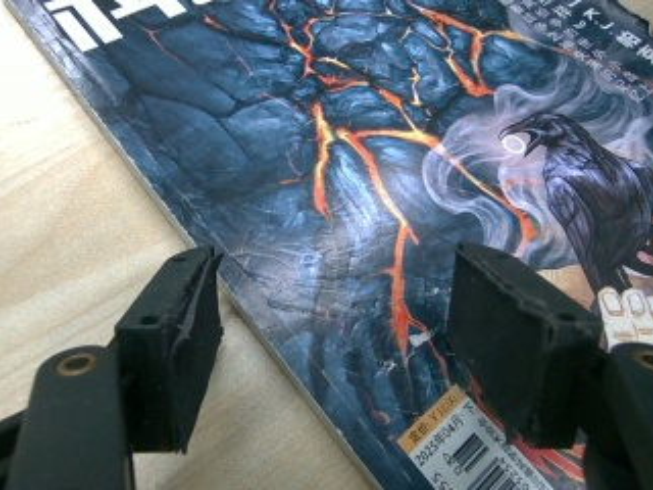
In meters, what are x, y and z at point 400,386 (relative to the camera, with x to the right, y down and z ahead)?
(0.018, 0.034, 0.107)

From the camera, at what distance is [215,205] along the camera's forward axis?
12.4cm

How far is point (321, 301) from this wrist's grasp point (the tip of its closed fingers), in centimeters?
0.8

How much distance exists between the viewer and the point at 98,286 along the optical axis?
112mm

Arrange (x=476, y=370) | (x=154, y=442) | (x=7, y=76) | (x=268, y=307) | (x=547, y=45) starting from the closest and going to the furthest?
(x=154, y=442), (x=476, y=370), (x=268, y=307), (x=7, y=76), (x=547, y=45)

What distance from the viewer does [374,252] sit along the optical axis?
122 mm

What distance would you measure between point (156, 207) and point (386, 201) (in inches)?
2.62

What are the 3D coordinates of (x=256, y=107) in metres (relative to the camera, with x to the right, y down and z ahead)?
(-0.023, -0.044, 0.141)

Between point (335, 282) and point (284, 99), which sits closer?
point (335, 282)

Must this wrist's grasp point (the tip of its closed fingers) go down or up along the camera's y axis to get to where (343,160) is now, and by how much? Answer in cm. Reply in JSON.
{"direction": "up", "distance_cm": 3.3}

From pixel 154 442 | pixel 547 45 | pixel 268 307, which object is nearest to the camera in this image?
pixel 154 442

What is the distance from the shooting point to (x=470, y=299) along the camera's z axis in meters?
0.089

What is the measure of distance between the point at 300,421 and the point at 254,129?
0.281 ft

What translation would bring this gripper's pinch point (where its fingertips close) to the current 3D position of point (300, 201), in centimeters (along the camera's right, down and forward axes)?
(-1.0, -2.0, 1.3)

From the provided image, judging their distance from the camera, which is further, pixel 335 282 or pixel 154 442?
pixel 335 282

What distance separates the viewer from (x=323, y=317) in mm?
113

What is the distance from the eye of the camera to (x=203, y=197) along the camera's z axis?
125 millimetres

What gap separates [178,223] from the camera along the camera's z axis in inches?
4.76

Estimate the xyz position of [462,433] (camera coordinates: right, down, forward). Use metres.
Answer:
(0.030, 0.043, 0.101)

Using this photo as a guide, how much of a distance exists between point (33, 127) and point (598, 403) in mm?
157

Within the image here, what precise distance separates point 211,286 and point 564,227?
91mm

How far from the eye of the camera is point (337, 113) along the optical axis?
0.143 meters

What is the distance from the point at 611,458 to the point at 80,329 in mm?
109

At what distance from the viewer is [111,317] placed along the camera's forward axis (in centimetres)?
10.8

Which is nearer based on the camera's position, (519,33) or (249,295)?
(249,295)

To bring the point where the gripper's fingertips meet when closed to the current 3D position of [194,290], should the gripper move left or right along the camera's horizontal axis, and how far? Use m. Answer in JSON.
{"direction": "left", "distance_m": 0.026}

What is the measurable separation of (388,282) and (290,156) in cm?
5.0
